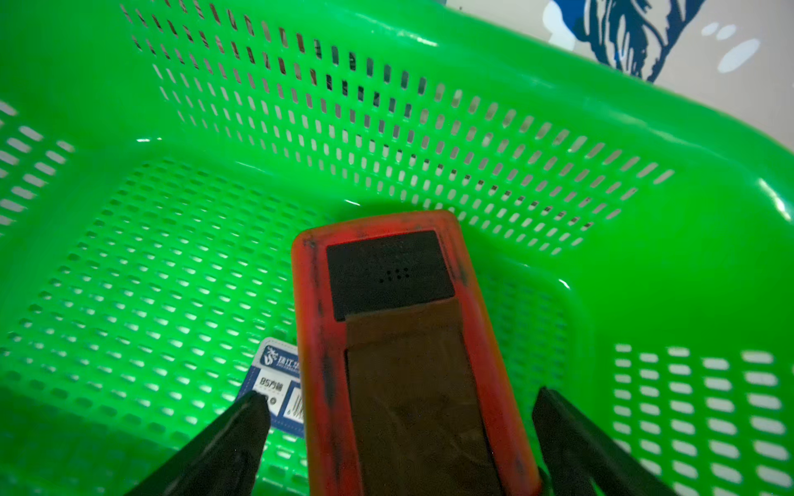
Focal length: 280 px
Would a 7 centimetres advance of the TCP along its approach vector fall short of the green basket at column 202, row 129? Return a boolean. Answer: true
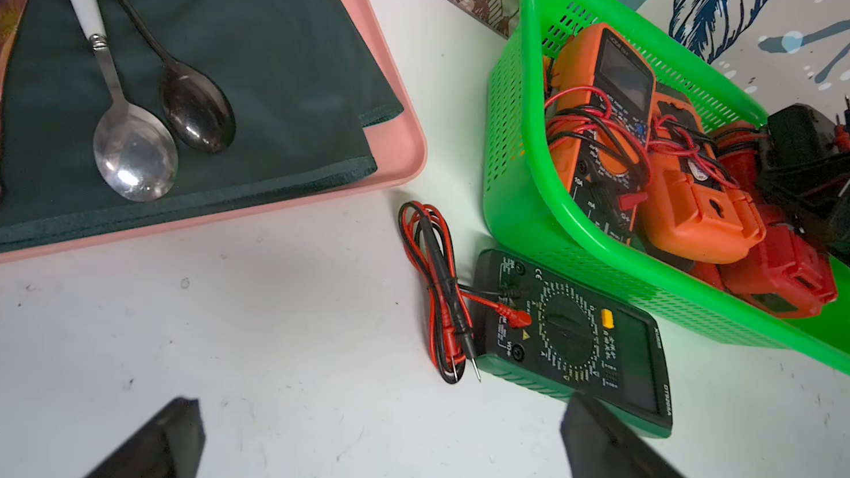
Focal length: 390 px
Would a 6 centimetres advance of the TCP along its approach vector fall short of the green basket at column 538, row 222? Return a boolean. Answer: true
